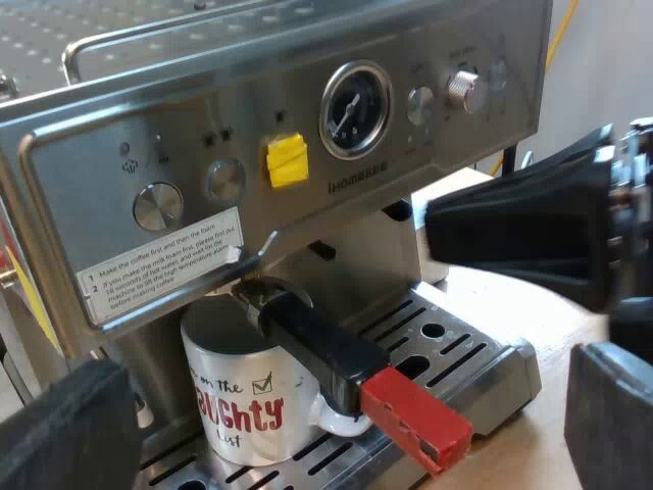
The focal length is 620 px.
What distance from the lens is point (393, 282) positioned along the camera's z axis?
0.54 m

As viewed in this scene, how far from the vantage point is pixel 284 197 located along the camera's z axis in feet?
0.92

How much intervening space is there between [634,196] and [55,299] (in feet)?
0.67

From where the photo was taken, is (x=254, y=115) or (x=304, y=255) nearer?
(x=254, y=115)

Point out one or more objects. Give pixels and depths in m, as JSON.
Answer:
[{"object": "locked-in holder", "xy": [306, 342], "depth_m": 0.283}, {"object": "coffee machine", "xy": [306, 154], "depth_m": 0.279}]

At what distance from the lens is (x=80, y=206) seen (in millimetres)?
218

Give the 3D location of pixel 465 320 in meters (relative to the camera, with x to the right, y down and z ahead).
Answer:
(0.108, 0.049, 0.510)

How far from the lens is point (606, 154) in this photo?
0.22 m

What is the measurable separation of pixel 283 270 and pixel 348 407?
0.19 meters

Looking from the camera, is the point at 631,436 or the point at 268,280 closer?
the point at 631,436

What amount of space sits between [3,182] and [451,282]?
0.51 metres

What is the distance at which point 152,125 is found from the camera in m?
0.22

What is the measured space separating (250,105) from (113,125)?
0.186ft

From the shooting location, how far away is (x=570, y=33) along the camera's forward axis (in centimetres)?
149.7

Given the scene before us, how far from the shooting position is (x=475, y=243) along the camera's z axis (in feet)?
0.79

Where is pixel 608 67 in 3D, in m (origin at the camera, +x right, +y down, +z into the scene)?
(0.635, -0.447, 1.448)

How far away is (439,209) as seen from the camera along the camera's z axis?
0.25m

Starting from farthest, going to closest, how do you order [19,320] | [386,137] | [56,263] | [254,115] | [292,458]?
[292,458] → [19,320] → [386,137] → [254,115] → [56,263]
